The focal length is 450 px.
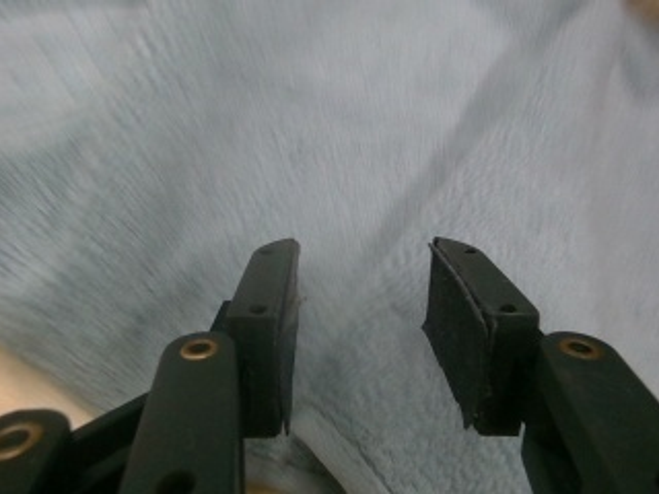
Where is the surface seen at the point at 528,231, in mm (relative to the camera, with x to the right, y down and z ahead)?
(81, -6, 183)

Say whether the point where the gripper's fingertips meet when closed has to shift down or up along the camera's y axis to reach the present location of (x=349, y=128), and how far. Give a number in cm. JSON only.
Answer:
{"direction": "up", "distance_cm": 5.6}

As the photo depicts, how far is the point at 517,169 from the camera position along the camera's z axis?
195 mm

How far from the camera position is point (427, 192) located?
0.177m

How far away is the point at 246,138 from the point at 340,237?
52 mm

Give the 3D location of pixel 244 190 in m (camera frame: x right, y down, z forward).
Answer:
(-0.030, -0.020, 0.159)

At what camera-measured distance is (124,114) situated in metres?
0.153

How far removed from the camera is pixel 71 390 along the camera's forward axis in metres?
0.097

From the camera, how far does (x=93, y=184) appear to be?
0.140m

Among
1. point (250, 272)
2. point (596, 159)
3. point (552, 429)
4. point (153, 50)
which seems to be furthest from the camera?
point (596, 159)

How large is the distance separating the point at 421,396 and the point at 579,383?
0.068m

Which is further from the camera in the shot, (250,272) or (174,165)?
(174,165)

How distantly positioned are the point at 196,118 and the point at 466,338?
12.7 centimetres

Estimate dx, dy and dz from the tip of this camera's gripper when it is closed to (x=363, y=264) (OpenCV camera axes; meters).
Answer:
(0.004, -0.001, 0.043)

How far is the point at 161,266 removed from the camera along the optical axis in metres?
0.126

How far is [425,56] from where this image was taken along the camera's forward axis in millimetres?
213

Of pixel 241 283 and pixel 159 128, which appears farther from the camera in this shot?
pixel 159 128

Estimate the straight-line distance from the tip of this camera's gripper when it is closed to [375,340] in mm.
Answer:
33

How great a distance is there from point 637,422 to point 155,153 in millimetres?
147

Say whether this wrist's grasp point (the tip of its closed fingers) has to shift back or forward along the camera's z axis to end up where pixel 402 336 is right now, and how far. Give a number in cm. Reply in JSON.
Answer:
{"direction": "forward", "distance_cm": 2.5}

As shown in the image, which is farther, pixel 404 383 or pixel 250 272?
pixel 404 383

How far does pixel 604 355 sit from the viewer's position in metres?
0.068

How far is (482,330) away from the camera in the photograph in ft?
0.246

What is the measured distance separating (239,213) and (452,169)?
0.295ft

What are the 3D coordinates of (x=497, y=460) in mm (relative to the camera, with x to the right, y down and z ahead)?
(46, 59, 123)

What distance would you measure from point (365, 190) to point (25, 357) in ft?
0.390

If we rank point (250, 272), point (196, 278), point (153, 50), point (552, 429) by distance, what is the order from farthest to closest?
point (153, 50) > point (196, 278) > point (250, 272) > point (552, 429)
